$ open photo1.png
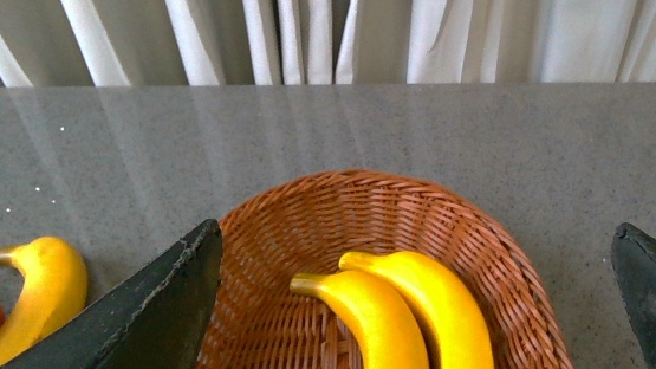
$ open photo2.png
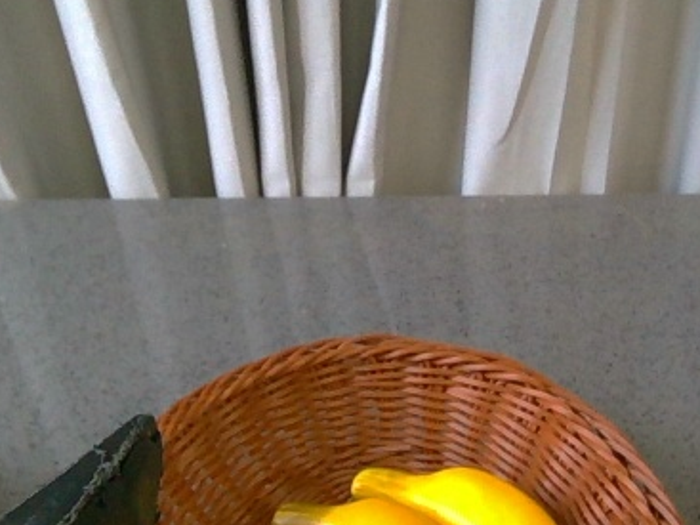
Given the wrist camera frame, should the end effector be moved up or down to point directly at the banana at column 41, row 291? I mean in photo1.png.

down

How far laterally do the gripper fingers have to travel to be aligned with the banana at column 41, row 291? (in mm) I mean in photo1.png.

240 mm to the left

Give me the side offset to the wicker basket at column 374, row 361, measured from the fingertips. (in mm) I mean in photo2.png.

28 mm to the left

